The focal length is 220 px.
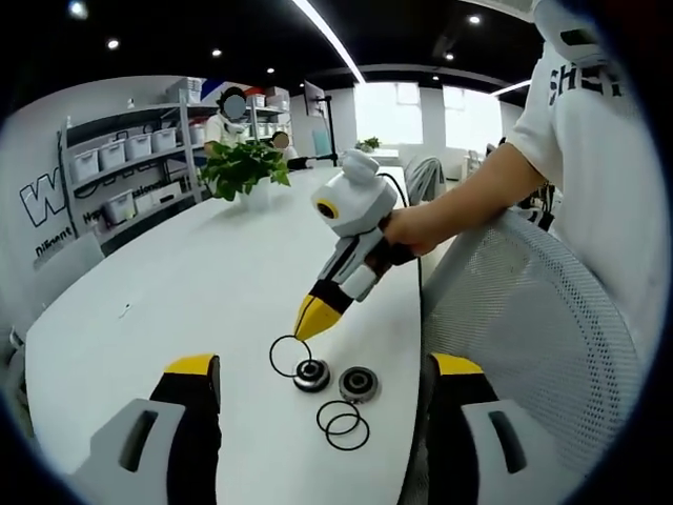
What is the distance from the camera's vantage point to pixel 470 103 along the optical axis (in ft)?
12.82

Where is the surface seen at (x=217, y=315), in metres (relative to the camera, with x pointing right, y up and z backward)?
(-0.196, -0.100, -0.337)

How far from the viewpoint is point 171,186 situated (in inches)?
81.12

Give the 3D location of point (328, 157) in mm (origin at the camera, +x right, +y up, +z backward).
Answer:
(-32, 982, -2051)

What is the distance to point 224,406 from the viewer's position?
7.67 inches

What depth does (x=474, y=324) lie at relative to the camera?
0.23m

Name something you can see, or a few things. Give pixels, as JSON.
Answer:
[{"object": "mesh chair", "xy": [526, 305]}]

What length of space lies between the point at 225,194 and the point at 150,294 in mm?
531

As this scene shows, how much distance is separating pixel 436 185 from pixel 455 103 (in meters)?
5.37

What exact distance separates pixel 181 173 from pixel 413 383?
326.1 cm

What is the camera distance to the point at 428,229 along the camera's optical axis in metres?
0.23

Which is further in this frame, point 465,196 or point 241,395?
point 465,196

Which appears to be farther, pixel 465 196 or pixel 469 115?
pixel 469 115

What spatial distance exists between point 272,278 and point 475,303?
1.169ft

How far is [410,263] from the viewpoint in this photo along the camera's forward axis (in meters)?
0.44

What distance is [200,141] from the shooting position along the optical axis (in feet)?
6.98

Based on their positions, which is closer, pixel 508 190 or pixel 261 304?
pixel 508 190

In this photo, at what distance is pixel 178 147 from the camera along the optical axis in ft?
5.80
